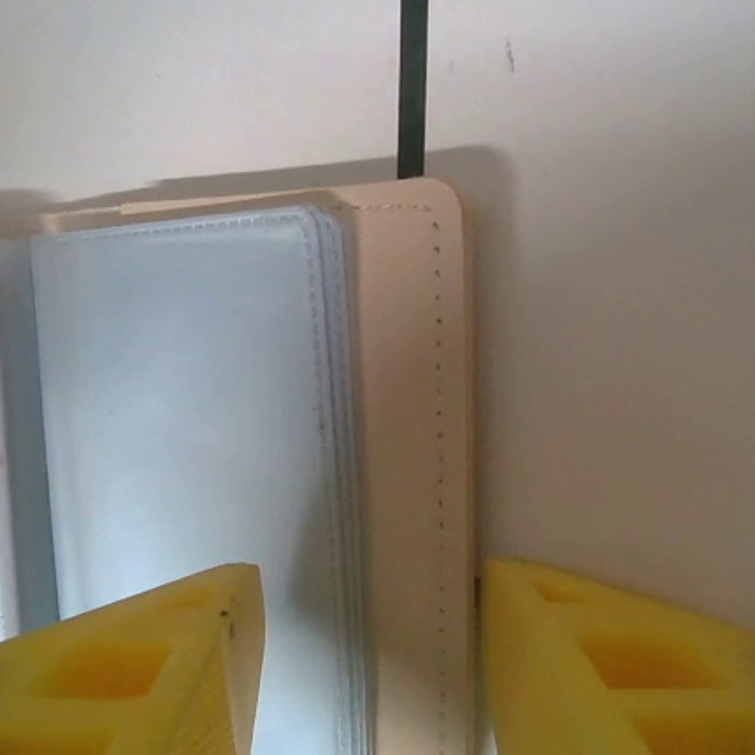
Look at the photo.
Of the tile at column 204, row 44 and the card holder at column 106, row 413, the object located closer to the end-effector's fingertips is the card holder.
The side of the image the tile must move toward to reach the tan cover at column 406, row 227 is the right.
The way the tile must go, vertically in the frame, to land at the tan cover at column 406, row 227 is down.
